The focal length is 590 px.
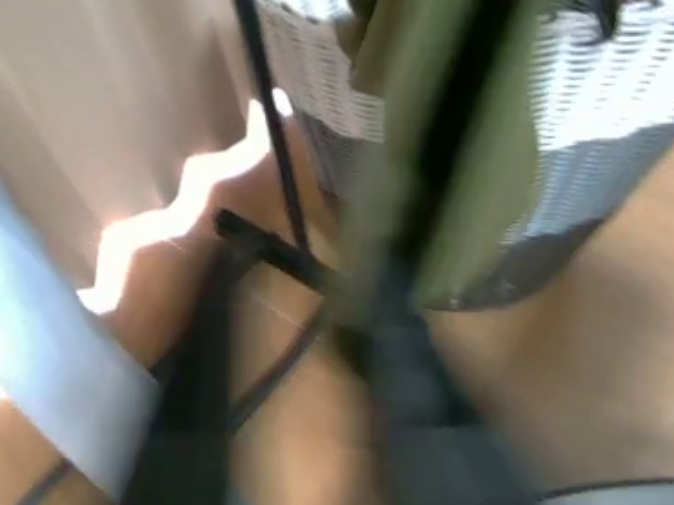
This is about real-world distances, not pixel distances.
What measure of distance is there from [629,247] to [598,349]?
0.19m

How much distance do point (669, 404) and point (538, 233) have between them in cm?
32.5

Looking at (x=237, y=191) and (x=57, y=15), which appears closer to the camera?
(x=57, y=15)

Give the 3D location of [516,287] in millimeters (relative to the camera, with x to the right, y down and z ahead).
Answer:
(227, 47, 810)

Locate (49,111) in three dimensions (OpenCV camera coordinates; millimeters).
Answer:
(-346, -171, 678)

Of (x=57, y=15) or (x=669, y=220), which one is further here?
(x=669, y=220)

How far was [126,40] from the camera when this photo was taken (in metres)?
0.72

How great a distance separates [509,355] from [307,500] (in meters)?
0.34

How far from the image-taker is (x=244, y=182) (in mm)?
1052

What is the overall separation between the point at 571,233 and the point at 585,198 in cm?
6.0

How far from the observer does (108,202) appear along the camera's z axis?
0.83 meters

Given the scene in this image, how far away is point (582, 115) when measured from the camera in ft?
1.89

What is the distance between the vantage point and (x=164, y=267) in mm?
960

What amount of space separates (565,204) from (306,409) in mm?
416

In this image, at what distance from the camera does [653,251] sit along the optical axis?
3.169 ft

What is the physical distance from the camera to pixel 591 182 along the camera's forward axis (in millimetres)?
638

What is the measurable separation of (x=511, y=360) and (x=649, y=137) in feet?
1.22

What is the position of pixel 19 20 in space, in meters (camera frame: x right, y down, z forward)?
(-0.340, -0.249, 0.600)

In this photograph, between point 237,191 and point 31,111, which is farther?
point 237,191

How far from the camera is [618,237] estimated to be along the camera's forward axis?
98.1 cm

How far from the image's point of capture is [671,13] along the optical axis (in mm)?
511
